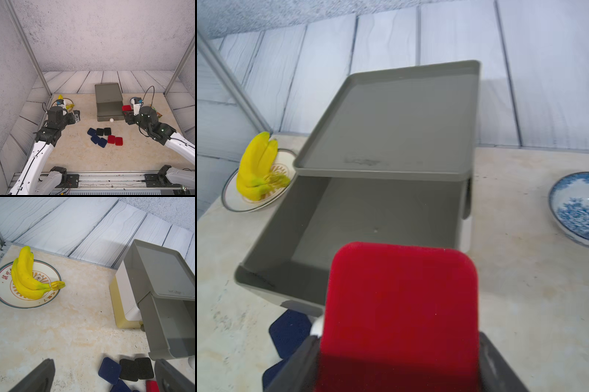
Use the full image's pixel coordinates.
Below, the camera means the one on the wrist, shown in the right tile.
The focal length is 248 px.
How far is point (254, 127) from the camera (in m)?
0.753
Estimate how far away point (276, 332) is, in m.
0.368
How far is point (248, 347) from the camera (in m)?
0.386
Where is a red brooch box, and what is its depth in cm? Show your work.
Position in the image: (401, 305)
Edge pixels: (324, 323), (478, 323)
Apparent span = 478 - 324 = 154 px
Actual span: about 4.8 cm
Distance = focal length * actual span / apparent span = 248 * 4.8 / 154 = 7.7 cm
